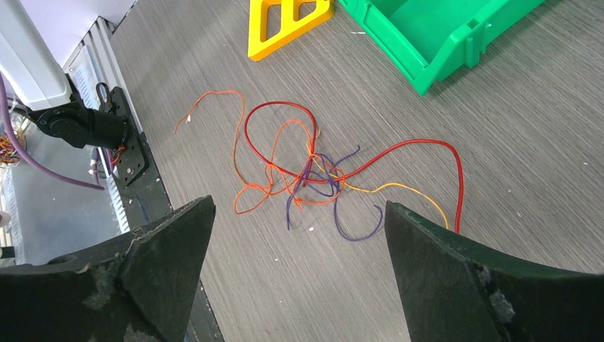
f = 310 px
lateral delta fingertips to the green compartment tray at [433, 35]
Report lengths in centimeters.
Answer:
right: 13.9cm
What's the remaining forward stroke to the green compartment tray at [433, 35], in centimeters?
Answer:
23.6cm
